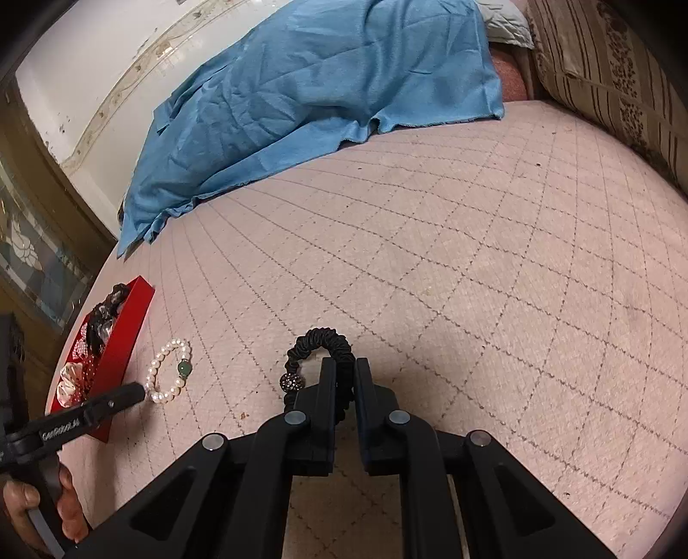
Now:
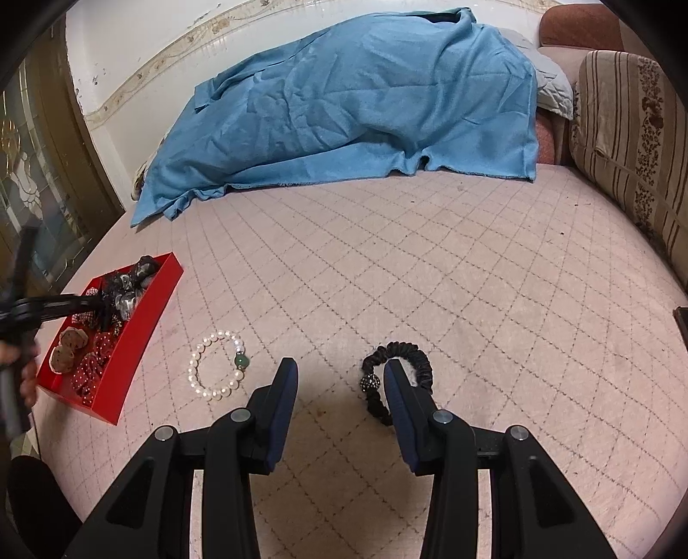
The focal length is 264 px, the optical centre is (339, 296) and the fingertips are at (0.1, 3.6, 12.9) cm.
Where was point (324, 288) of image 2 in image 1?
[260, 281]
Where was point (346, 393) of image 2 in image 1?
[268, 393]
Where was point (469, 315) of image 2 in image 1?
[411, 284]
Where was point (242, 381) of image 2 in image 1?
[184, 388]
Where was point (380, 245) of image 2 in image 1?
[320, 223]
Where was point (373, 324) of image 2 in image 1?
[301, 313]
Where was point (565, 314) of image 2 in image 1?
[549, 261]
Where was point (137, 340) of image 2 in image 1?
[116, 363]
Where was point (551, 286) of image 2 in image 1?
[528, 228]
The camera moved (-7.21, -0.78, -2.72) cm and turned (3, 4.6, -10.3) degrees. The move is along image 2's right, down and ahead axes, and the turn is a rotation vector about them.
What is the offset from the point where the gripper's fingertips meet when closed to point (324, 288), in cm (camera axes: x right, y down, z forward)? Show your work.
Same point in image 1: (260, 281)
Lens distortion: small
With the camera's turn undone = (260, 281) rotated by (-3, -4.6, 10.3) degrees = (240, 278)
Parallax in x = 240 − 324 = -84 px
Pixels from centre = 240 − 339 = -99 px
Depth = (focal length × move right − pixels from centre × move ahead) ÷ parallax = (264 × (-7.21) − (-99) × (-2.72)) ÷ (-84) = (-1903.44 − 269.28) ÷ (-84) = -2172.72 ÷ (-84) = 25.9 cm
Right of the camera = (x − centre x) × depth ÷ focal length = (324 − 339) × 25.9 ÷ 264 = -1.5 cm
Down from the camera = (y − centre y) × depth ÷ focal length = (288 − 296) × 25.9 ÷ 264 = -0.8 cm
From the fingertips = (right, down, depth) − fingertips = (-1.5, -0.8, 25.9) − (0.1, 3.6, 12.9) = (-1.6, -4.4, 13.0) cm
Would the fingertips close on that exact spot? no
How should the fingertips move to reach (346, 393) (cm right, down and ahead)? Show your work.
Same point in image 1: (268, 393)
Lens distortion: small
With the camera's turn undone = (268, 393) rotated by (-3, -4.6, 10.3) degrees = (225, 395)
Parallax in x = 225 − 346 = -121 px
Pixels from centre = 225 − 339 = -114 px
Depth = (focal length × move right − pixels from centre × move ahead) ÷ parallax = (264 × (-7.21) − (-114) × (-2.72)) ÷ (-121) = (-1903.44 − 310.08) ÷ (-121) = -2213.52 ÷ (-121) = 18.3 cm
Right of the camera ≈ 0.5 cm
Down from the camera ≈ 7.0 cm
From the fingertips = (right, down, depth) − fingertips = (0.5, 7.0, 18.3) − (0.1, 3.6, 12.9) = (0.4, 3.4, 5.4) cm
Would the fingertips close on that exact spot? no
